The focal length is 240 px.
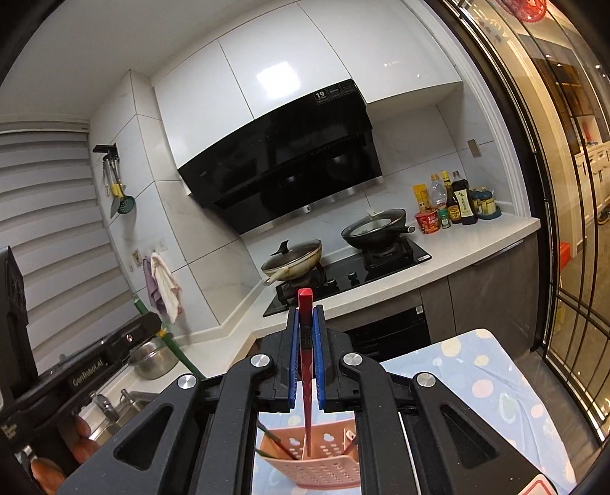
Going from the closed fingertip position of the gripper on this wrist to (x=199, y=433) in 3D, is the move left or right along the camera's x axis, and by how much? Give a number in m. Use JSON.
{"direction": "left", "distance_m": 0.035}

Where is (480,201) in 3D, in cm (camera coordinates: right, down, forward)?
(85.5, -27.0, 91.2)

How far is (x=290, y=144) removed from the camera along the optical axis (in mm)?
931

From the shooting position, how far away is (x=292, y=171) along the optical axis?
1136mm

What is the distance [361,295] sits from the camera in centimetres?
82.8

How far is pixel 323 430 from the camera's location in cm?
28.3

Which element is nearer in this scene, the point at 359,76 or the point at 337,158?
the point at 359,76

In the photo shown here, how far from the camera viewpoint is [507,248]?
0.670m

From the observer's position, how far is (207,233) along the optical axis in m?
1.114

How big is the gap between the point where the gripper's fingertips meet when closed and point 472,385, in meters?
0.448

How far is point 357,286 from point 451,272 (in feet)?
1.215

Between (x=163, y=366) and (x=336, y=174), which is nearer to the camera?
(x=163, y=366)

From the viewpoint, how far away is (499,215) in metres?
0.855

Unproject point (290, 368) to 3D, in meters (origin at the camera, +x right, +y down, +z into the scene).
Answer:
(-0.006, 0.041, 0.079)

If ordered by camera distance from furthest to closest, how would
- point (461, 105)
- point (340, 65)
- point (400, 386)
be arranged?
1. point (461, 105)
2. point (340, 65)
3. point (400, 386)

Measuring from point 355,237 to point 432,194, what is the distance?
58.6 centimetres

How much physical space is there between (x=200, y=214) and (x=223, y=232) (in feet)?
0.628

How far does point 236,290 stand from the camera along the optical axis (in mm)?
1183

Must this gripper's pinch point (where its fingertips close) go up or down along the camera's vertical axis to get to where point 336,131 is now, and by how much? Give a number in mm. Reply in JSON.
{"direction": "up", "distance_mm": 559}

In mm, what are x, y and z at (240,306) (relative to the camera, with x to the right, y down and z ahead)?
(-332, 253, 1138)

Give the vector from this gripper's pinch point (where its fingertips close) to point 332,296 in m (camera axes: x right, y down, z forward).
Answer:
(0.101, 0.125, 0.804)

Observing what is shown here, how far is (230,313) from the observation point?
1.063 metres

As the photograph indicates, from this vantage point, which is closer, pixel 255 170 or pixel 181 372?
pixel 181 372

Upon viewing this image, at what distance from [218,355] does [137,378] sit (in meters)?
0.498

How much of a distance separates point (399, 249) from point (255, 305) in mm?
779

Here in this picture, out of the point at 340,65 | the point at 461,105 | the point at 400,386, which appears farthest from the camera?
the point at 461,105

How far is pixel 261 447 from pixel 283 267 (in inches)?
31.67
